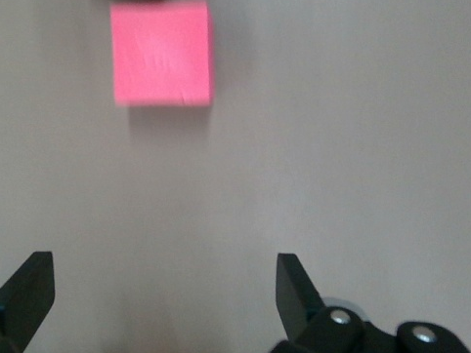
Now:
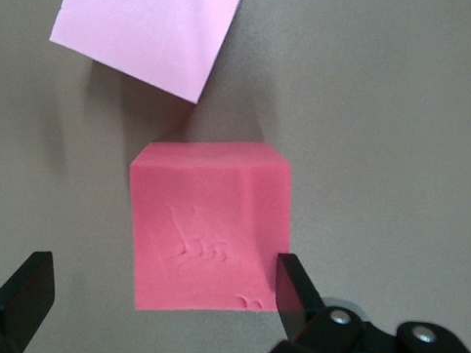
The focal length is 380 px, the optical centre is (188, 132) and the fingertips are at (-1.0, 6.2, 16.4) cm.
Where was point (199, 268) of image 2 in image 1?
[153, 74]
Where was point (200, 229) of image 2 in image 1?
[154, 51]
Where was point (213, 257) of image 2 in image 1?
[162, 68]
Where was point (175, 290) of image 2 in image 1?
[139, 90]
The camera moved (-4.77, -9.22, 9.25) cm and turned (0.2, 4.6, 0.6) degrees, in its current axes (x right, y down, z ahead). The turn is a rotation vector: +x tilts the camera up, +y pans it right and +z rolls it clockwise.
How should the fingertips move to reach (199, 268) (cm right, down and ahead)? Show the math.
Same point in image 1: (153, 74)
Lens distortion: small
With the camera's turn undone = (153, 74) rotated by (-0.2, -4.6, -0.6) degrees = (121, 75)
Parallax in y = 75 - 268 = -193 px
Pixels from centre = 75 - 132 = -57 px
Depth = (focal length × move down - pixels from centre × move ahead) / parallax = (380 × (-9.22) - (-57) × 9.25) / (-193) = (-3503.6 - (-527.25)) / (-193) = -2976.35 / (-193) = 15.4 cm
Right of the camera = (x - centre x) × depth / focal length = (199 - 188) × 15.4 / 380 = 0.4 cm
Down from the camera = (y - centre y) × depth / focal length = (268 - 132) × 15.4 / 380 = 5.5 cm
Offset = (right, down, depth) - fingertips = (0.4, 5.5, 15.4) - (-1.0, 6.2, 16.4) = (1.4, -0.7, -1.0) cm
Would the fingertips close on that exact spot? yes
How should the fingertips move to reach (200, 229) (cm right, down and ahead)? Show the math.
Same point in image 1: (154, 51)
Lens distortion: small
With the camera's turn undone = (154, 51) rotated by (-0.2, -4.6, -0.6) degrees = (122, 52)
Parallax in y = 52 - 229 = -177 px
Pixels from centre = 52 - 132 = -80 px
Depth = (focal length × move down - pixels from centre × move ahead) / parallax = (380 × (-9.22) - (-80) × 9.25) / (-177) = (-3503.6 - (-740)) / (-177) = -2763.6 / (-177) = 15.6 cm
Right of the camera = (x - centre x) × depth / focal length = (200 - 188) × 15.6 / 380 = 0.5 cm
Down from the camera = (y - centre y) × depth / focal length = (229 - 132) × 15.6 / 380 = 4.0 cm
Offset = (right, down, depth) - fingertips = (0.5, 4.0, 15.6) - (-1.0, 6.2, 16.4) = (1.5, -2.2, -0.8) cm
Would the fingertips close on that exact spot? no
